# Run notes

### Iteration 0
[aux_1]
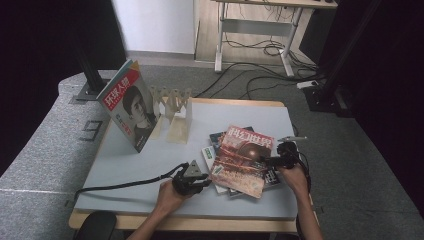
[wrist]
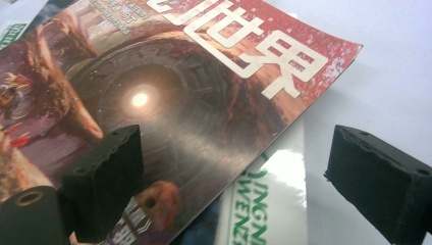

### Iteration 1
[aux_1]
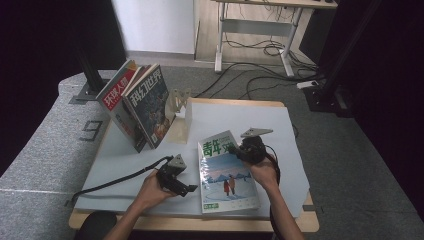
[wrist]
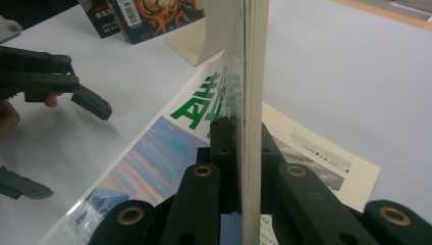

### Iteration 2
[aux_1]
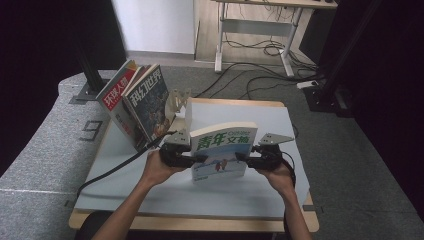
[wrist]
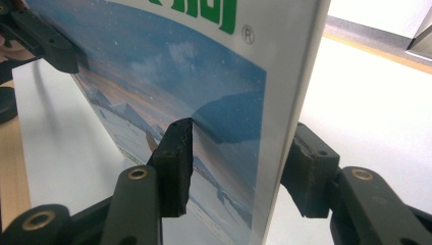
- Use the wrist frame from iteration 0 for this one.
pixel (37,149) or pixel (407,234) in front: pixel (407,234)
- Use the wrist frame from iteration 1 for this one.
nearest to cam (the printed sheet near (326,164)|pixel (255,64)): pixel (255,64)
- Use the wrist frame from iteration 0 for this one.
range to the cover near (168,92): 120 mm
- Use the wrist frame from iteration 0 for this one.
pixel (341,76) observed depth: 145 mm
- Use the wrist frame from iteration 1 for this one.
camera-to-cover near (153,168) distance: 217 mm
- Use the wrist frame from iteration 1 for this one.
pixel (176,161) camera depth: 218 mm
